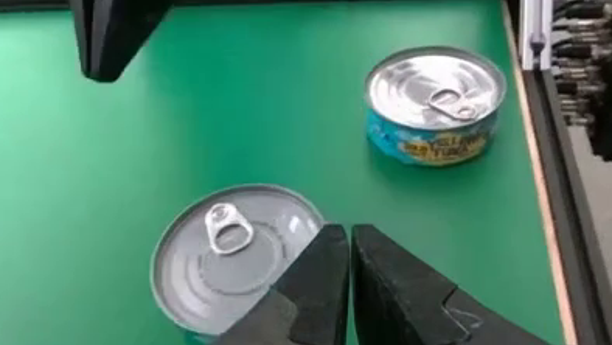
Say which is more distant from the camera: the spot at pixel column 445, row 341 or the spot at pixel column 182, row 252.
The spot at pixel column 182, row 252.
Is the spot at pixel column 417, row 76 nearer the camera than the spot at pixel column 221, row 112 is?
Yes.
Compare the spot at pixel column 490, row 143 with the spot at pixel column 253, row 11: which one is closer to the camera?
The spot at pixel column 490, row 143.
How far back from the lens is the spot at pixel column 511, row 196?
About 28.4 centimeters.
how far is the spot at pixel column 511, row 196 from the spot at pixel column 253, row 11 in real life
About 30.0 centimeters.
